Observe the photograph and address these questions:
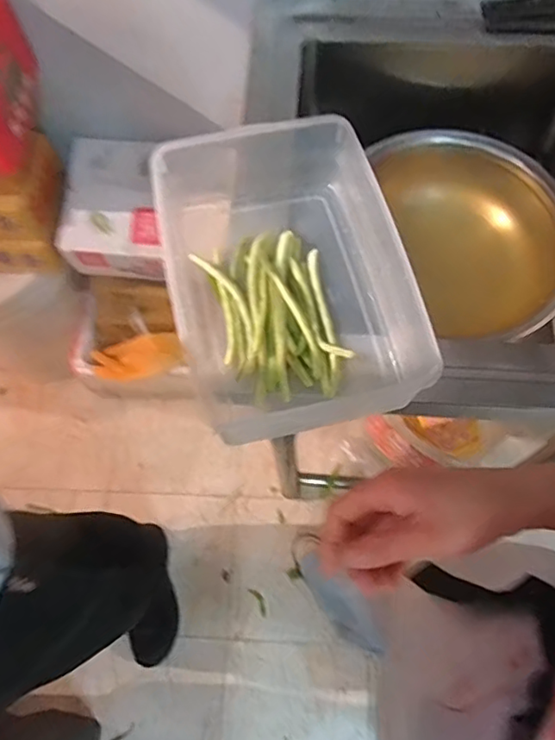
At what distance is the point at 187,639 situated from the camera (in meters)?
1.25

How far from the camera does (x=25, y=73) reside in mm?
908

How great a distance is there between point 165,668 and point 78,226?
90.9 centimetres

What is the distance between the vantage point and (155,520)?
1348mm

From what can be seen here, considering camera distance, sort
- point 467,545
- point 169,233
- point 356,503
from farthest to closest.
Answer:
point 169,233
point 356,503
point 467,545

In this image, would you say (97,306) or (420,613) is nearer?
(420,613)

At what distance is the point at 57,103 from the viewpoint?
99.0cm

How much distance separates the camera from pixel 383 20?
2.727 ft

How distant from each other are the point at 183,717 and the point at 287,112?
115.4 cm

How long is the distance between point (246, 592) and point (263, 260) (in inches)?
34.77

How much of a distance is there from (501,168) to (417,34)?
0.23m

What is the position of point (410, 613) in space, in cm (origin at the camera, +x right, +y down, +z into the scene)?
(13.9, 25.4, 60.6)

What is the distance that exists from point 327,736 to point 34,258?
1090 millimetres

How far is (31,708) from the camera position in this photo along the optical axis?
1.17 metres

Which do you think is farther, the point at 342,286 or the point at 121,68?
the point at 121,68

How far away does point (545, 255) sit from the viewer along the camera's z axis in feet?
2.69

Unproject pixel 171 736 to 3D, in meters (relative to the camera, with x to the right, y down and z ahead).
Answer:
(-0.215, 0.746, 1.189)

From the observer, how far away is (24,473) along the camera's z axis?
1.39 meters

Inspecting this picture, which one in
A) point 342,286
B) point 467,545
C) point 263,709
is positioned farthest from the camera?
point 263,709

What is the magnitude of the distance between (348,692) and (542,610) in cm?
93.5

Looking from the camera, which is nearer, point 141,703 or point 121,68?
point 121,68

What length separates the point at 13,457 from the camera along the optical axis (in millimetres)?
1411

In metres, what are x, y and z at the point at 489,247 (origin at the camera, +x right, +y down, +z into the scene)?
(0.318, -0.182, 0.869)
